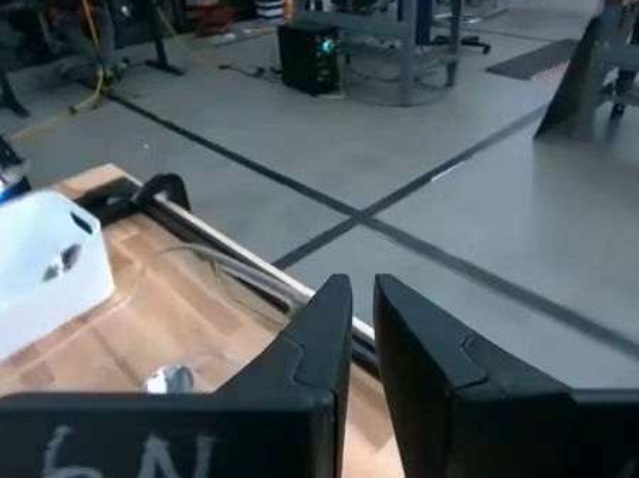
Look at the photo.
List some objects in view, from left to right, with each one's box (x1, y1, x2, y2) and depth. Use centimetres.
- shiny metallic object: [145, 365, 195, 394]; 35.5 cm
- black computer tower: [277, 24, 339, 96]; 350.4 cm
- dark floor mat: [486, 40, 578, 81]; 396.2 cm

